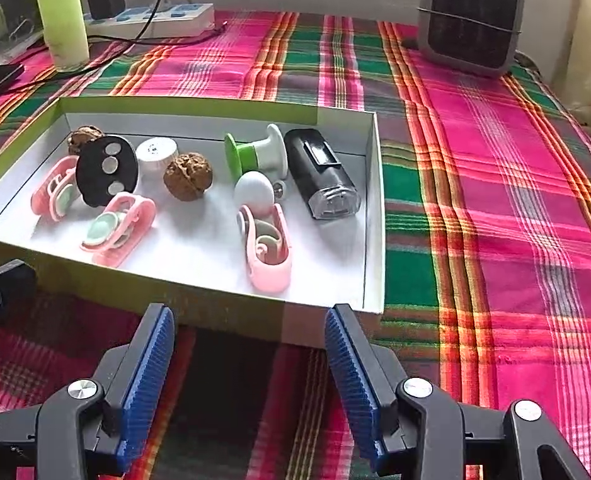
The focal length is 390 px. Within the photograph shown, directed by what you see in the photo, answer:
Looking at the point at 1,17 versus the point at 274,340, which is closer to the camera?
the point at 274,340

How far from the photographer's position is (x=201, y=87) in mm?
321

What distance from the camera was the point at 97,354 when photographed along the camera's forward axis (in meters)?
0.16

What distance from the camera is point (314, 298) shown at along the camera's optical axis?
7.23 inches

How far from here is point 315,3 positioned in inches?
21.48

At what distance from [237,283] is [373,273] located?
0.07m

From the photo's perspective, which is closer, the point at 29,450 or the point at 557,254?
the point at 29,450

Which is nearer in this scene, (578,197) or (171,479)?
(171,479)

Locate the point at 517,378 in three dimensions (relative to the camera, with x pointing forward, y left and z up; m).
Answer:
(0.157, -0.109, -0.067)

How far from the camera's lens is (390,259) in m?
0.20

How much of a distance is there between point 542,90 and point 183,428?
49.8 cm

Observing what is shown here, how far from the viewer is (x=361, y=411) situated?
81mm

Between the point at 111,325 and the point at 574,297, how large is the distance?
0.844 ft

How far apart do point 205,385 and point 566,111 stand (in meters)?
0.45

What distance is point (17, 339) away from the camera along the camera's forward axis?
6.12 inches

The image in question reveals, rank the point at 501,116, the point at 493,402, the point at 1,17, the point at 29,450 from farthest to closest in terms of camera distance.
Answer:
the point at 1,17 > the point at 501,116 > the point at 493,402 > the point at 29,450

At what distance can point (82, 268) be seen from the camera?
0.485 feet

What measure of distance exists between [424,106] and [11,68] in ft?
1.54

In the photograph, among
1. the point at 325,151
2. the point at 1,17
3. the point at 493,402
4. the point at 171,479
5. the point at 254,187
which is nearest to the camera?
the point at 171,479

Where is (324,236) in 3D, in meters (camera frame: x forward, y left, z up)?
(0.209, -0.016, 0.002)

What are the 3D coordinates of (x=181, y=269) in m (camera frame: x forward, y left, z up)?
(0.191, 0.057, -0.016)

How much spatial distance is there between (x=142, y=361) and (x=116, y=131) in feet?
0.77

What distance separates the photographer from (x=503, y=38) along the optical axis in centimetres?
33.2
